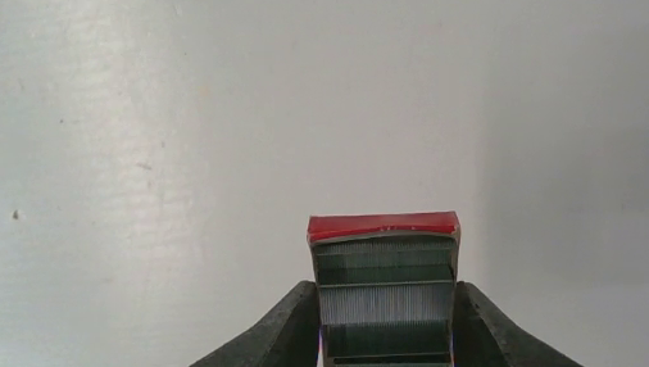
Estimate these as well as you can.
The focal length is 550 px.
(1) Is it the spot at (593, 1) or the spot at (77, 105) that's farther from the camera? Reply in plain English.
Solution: Looks like the spot at (77, 105).
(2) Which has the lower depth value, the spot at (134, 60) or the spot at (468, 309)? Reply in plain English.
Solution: The spot at (468, 309), it seems.
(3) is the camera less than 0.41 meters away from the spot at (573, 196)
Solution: Yep.
